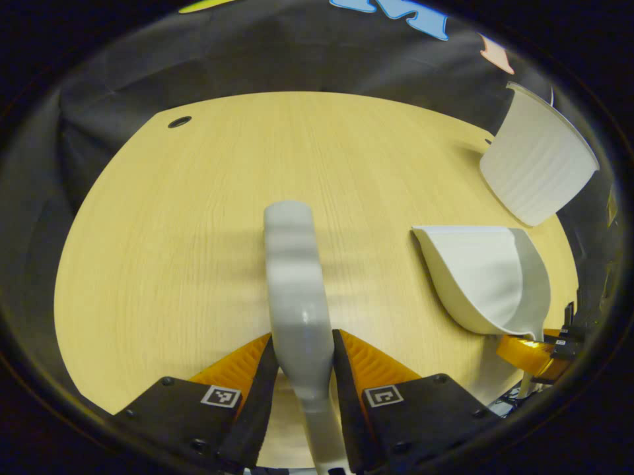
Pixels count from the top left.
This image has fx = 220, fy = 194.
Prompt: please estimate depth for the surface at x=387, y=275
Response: 20.6 cm

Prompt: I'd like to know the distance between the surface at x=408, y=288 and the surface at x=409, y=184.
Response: 17.1 cm

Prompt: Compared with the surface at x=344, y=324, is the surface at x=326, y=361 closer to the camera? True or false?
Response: true

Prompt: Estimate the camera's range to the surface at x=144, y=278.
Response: 17.3 cm

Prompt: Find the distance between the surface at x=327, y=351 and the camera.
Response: 10.8 cm

